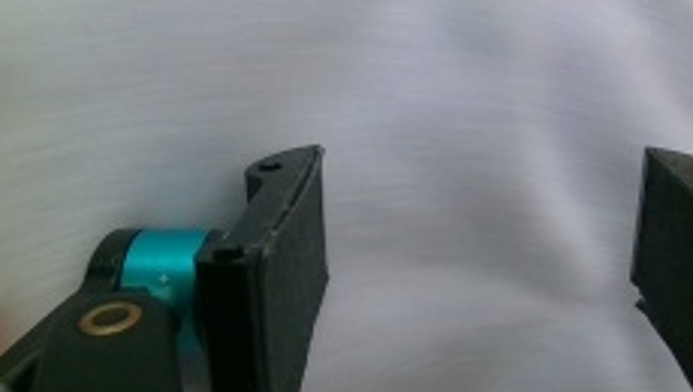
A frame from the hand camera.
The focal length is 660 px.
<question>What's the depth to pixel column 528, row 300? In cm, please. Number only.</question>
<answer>15.1</answer>
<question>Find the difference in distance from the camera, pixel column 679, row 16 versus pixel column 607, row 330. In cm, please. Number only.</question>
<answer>2.3</answer>
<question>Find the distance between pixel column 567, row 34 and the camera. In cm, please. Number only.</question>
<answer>16.3</answer>
